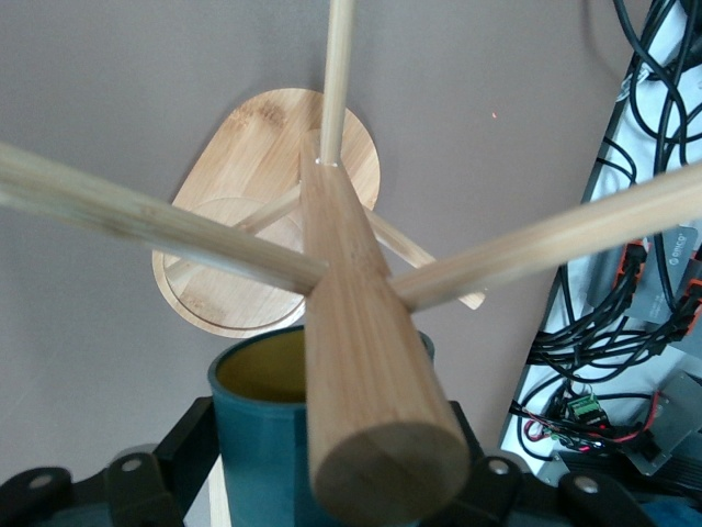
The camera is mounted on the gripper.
Of the point at [375, 483] and the point at [303, 32], the one nearer the lens is the point at [375, 483].
distance from the point at [63, 362] to the point at [102, 370] is roughly 0.03 m
Relative to the camera, the point at [63, 362] sits at a depth of 0.38 m.
Of the point at [149, 471] and the point at [580, 203], the more remote from the camera is the point at [580, 203].
The point at [102, 370] sits 0.39 m from the camera.
A straight line from the point at [636, 212] to the point at [149, 471] would be 0.12 m long.
From the viewpoint of this photo, the point at [636, 212] is 0.07 m away.
